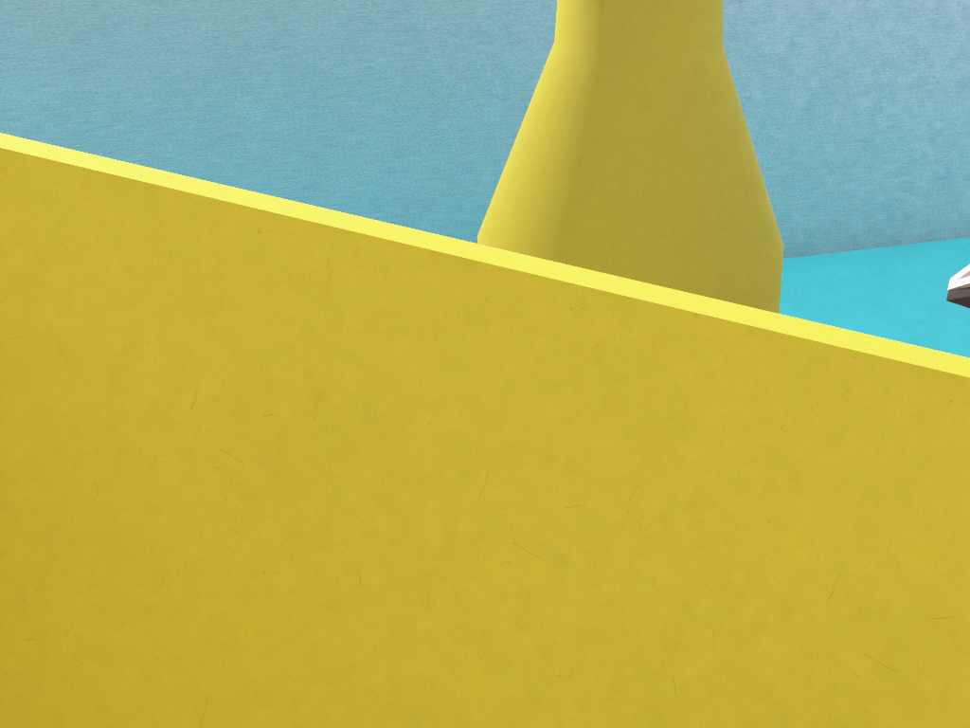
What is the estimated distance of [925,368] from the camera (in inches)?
11.31

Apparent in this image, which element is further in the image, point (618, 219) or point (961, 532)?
point (618, 219)

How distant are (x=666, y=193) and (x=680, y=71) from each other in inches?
0.89

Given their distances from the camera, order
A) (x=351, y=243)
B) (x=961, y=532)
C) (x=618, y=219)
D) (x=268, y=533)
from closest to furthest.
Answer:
(x=961, y=532)
(x=351, y=243)
(x=268, y=533)
(x=618, y=219)

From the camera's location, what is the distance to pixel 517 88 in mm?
2822

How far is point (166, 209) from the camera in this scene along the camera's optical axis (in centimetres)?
36.0

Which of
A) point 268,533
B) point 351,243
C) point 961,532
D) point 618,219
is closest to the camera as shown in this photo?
point 961,532

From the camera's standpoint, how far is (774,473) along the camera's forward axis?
305mm

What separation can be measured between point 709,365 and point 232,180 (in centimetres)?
244.3

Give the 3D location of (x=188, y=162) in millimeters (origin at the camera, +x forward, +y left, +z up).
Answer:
(2688, 351, 239)

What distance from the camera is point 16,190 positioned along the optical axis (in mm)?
379

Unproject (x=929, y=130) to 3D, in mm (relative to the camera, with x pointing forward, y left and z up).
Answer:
(3081, -604, 317)

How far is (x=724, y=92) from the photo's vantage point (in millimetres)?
424

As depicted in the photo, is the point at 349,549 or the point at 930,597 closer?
the point at 930,597

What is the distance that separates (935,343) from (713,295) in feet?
7.809

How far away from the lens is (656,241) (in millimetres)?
416

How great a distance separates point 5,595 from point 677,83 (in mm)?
154

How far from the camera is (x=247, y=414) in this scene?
361mm

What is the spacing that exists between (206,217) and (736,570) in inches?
4.03

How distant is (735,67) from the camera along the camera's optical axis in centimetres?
293.2

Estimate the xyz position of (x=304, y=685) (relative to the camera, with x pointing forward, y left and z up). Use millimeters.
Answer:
(371, 30, -53)

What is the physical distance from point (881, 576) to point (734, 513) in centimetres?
2.3

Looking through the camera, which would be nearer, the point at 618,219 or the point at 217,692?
the point at 217,692
